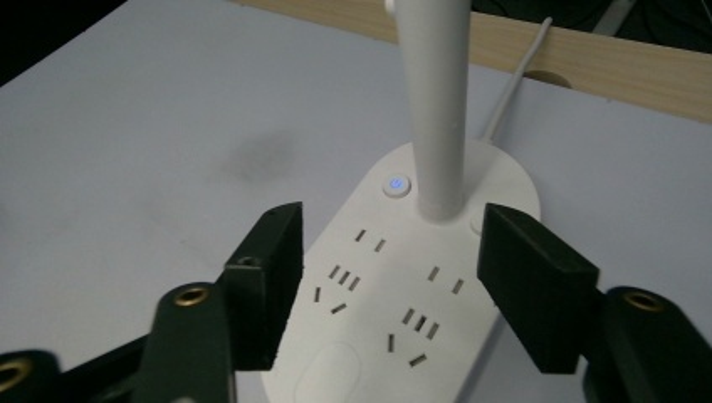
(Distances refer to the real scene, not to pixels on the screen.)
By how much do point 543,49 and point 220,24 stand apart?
0.344 m

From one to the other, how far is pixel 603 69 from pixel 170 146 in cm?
35.7

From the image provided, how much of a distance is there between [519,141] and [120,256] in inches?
11.62

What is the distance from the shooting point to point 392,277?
0.181 m

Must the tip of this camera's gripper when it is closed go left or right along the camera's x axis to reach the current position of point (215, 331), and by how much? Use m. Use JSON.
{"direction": "left", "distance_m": 0.031}

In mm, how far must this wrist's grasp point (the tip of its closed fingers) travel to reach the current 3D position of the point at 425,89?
47

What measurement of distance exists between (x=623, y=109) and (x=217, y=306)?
274 mm

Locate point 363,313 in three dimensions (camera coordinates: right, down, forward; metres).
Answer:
(0.004, 0.054, 0.175)

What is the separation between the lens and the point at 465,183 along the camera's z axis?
20.1 centimetres

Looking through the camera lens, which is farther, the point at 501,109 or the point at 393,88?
the point at 393,88

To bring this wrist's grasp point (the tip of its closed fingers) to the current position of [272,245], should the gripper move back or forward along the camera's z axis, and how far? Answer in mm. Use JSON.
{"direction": "back", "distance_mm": 34}

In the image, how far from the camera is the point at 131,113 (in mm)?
365

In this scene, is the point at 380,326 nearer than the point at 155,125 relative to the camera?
Yes

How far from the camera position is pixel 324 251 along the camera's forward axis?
198mm

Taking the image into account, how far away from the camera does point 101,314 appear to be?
244 mm

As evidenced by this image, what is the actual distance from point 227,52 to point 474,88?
0.259 meters

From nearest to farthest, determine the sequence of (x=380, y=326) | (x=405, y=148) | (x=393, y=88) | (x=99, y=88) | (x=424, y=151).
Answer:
(x=424, y=151) → (x=380, y=326) → (x=405, y=148) → (x=393, y=88) → (x=99, y=88)

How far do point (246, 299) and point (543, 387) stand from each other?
0.160 m

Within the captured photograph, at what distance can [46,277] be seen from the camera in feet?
0.896

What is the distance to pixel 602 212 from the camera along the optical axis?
20.5 cm

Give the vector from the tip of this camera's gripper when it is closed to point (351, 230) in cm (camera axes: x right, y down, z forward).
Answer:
(-1.1, 1.0, 8.8)

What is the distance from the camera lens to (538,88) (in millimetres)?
261

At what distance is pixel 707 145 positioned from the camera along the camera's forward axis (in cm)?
21.0

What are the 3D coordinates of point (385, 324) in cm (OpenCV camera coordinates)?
(1.4, 5.8, 17.0)

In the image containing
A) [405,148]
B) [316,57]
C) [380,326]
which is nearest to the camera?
[380,326]

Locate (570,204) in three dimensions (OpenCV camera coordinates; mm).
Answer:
(125, 2, 212)
